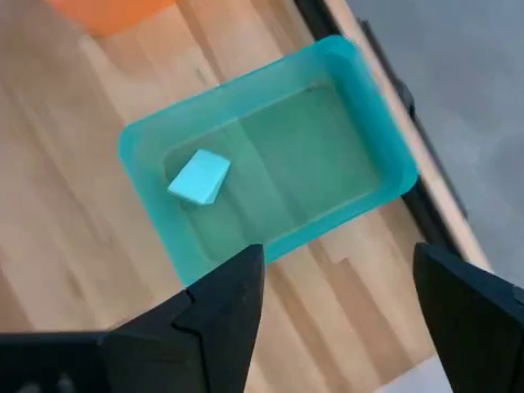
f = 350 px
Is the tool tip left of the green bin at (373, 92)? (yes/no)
yes
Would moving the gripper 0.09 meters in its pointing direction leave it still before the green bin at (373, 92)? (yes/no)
yes
